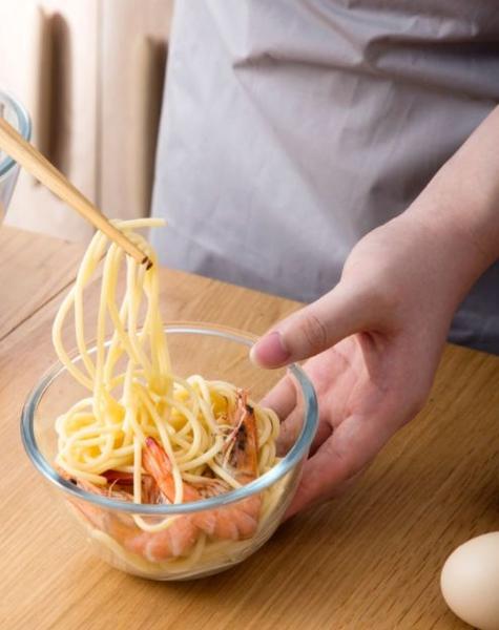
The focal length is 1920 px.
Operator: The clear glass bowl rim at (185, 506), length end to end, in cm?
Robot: 14.6
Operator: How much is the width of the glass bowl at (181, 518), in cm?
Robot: 14.2
